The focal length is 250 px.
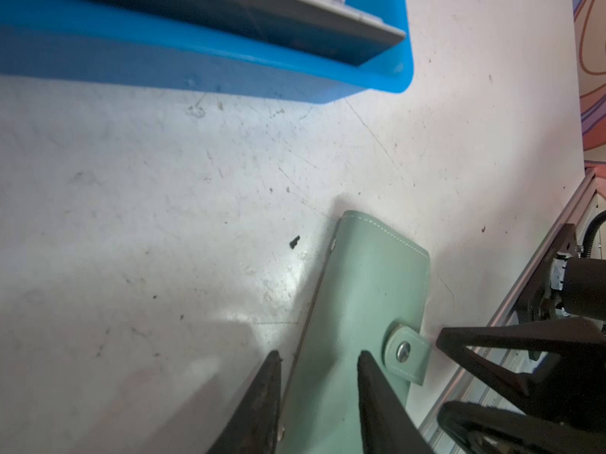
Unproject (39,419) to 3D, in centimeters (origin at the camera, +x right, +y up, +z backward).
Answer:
(-7.0, -4.8, -7.3)

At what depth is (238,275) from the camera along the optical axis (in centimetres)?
10.0

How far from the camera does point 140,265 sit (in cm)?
8.4

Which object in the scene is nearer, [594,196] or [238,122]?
[238,122]

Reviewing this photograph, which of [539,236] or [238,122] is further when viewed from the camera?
[539,236]

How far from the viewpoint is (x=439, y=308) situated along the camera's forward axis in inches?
6.79

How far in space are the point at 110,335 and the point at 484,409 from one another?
151 mm

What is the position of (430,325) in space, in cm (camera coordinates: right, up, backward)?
(8.7, -6.3, -16.7)

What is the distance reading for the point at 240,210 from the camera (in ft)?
0.328

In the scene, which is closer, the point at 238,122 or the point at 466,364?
the point at 238,122

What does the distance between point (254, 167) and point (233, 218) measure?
0.068ft

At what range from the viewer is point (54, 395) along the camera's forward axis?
0.246 feet

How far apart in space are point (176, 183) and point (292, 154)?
47 mm

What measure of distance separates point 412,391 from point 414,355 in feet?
0.173

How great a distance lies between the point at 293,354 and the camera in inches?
4.47

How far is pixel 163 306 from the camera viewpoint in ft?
0.288

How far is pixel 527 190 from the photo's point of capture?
0.840 ft

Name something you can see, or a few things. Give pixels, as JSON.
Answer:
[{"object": "blue tray", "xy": [189, 59]}]
